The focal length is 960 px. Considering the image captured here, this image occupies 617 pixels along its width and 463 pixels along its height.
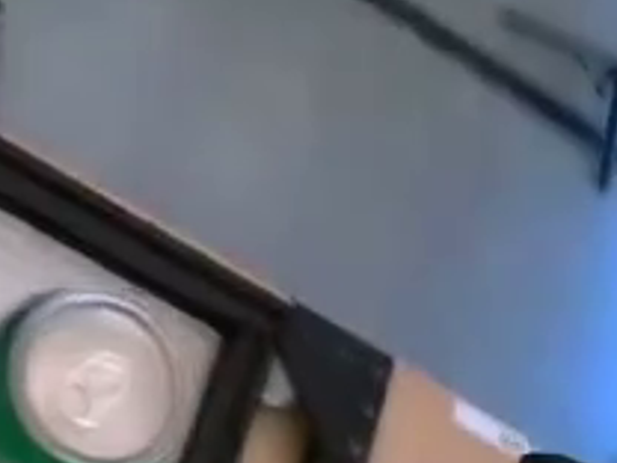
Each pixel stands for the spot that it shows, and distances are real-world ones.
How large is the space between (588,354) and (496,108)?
0.49 metres

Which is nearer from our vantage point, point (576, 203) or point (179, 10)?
point (179, 10)

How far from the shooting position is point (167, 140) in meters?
1.51

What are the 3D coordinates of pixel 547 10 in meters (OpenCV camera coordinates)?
(0.461, -0.437, 2.153)

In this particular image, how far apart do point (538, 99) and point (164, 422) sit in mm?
1840

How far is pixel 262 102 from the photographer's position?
5.391 feet

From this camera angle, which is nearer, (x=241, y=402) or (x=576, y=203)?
(x=241, y=402)

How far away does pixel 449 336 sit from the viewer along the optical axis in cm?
168.2

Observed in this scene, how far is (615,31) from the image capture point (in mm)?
2251

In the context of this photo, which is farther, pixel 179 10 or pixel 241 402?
pixel 179 10

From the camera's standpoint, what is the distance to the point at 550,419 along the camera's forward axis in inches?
68.53

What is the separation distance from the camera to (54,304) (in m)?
0.26

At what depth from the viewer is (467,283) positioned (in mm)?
1748

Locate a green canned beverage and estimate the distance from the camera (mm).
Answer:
[54, 408], 253 mm

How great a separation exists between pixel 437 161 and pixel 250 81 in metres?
0.38

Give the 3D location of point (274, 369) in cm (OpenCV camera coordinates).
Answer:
(-1.6, 6.0, 42.6)

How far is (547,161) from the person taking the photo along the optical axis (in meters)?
1.97

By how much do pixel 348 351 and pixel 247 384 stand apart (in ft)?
0.17
